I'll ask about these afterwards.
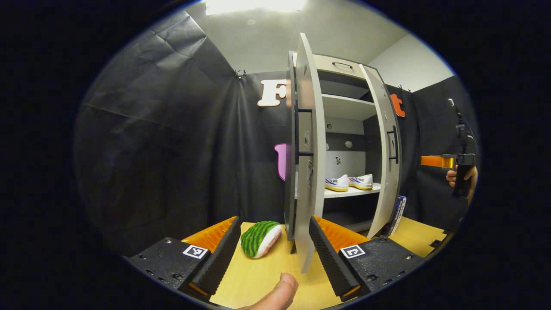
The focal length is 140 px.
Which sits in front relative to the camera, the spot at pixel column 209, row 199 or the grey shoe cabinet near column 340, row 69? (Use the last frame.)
grey shoe cabinet near column 340, row 69
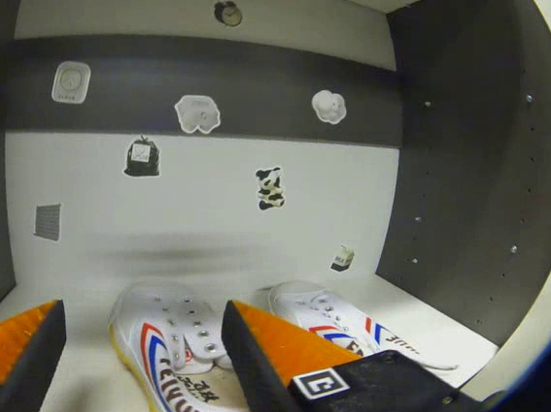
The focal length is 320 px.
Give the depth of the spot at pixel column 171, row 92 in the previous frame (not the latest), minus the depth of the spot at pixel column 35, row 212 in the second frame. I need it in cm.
11.8
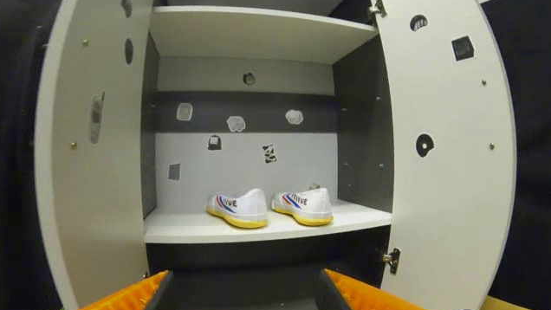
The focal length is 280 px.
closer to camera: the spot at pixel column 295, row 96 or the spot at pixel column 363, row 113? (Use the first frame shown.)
spot at pixel column 295, row 96
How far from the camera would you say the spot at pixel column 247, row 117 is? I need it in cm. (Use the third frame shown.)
70.5
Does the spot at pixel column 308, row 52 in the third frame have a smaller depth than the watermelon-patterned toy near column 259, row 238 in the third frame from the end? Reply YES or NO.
NO
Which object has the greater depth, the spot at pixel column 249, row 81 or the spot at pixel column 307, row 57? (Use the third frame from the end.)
spot at pixel column 249, row 81
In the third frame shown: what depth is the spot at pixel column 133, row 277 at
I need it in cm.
29.4
